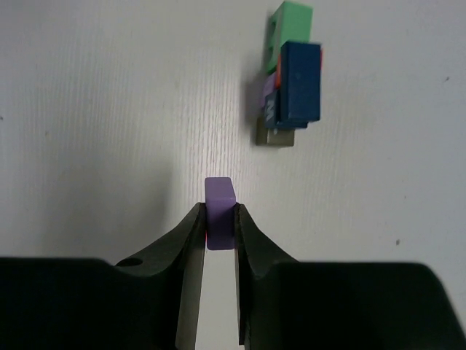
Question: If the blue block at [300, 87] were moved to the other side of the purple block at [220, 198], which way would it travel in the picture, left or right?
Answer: left

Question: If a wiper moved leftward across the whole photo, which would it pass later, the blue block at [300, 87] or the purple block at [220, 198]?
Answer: the purple block

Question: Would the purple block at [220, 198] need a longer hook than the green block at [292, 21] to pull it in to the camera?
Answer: no

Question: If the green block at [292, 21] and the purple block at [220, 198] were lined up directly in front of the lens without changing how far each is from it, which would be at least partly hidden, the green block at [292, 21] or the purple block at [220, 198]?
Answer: the green block

